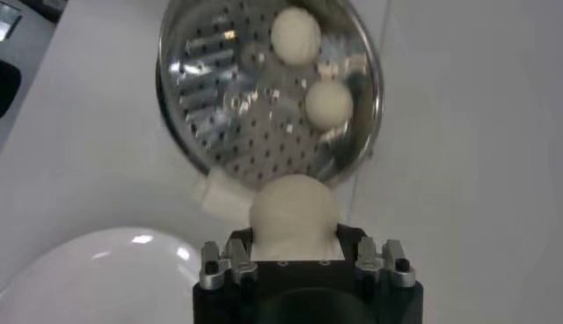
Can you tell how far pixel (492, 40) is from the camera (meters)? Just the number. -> 0.702
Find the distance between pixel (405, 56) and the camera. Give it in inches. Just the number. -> 25.8
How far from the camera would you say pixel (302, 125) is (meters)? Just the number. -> 0.435
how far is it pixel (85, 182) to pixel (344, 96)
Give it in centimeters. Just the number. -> 41.1
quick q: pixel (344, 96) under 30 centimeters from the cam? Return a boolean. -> False
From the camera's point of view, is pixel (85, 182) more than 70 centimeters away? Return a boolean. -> False
